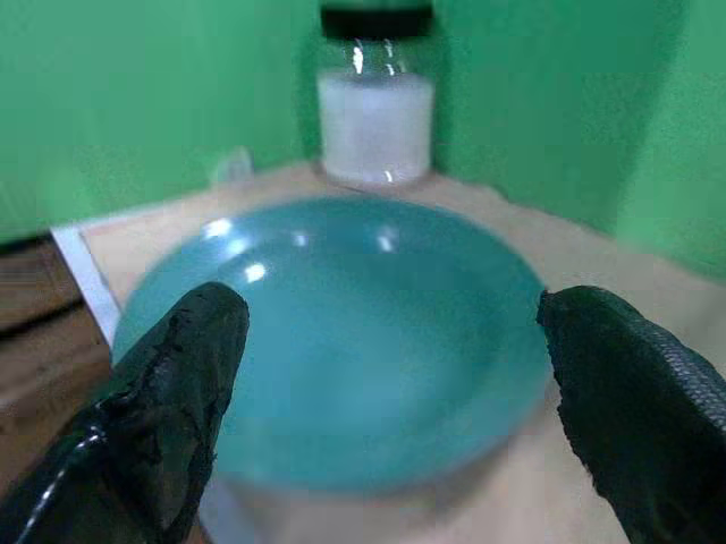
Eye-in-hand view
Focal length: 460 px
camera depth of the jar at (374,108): 37.8 centimeters
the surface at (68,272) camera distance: 32.8 centimeters
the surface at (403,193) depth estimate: 42.6 centimeters
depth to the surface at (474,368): 21.6 centimeters
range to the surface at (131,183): 40.6 centimeters
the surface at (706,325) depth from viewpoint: 27.5 centimeters
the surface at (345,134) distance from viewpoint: 38.9 centimeters
